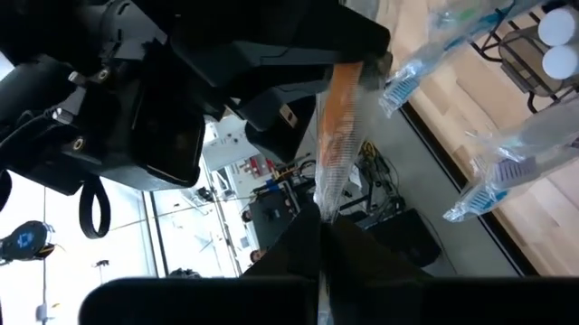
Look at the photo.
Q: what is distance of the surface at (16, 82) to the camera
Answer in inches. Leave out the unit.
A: 5.2
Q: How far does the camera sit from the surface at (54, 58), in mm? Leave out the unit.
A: 140
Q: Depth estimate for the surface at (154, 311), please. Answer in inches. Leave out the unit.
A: 1.4
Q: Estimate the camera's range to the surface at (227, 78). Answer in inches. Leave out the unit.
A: 5.3
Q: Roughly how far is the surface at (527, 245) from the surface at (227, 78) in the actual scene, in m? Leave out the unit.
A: 0.531
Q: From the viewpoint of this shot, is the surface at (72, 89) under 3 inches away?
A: No
